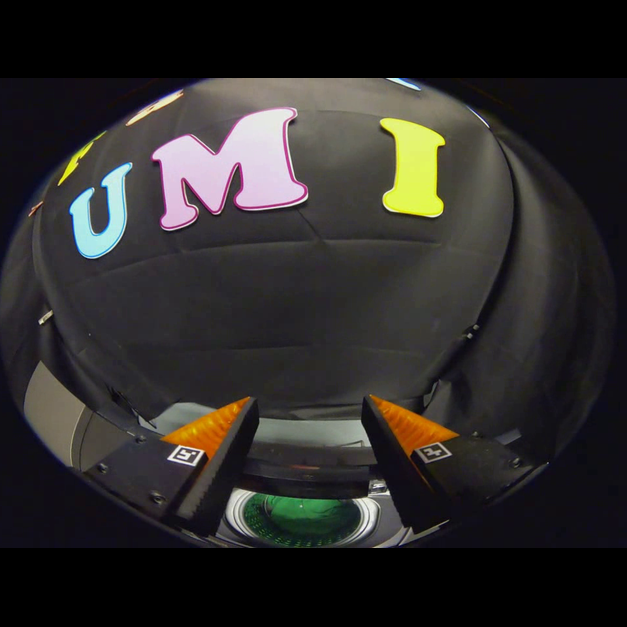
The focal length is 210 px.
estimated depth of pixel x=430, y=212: 30.0 cm
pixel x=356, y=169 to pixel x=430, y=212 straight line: 15.9 cm
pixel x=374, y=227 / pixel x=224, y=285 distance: 31.0 cm
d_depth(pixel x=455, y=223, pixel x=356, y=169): 4.5 cm
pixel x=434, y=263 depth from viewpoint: 36.4 cm
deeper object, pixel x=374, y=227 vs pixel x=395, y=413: pixel x=374, y=227
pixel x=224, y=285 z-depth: 38.9 cm
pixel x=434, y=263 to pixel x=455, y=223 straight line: 11.3 cm
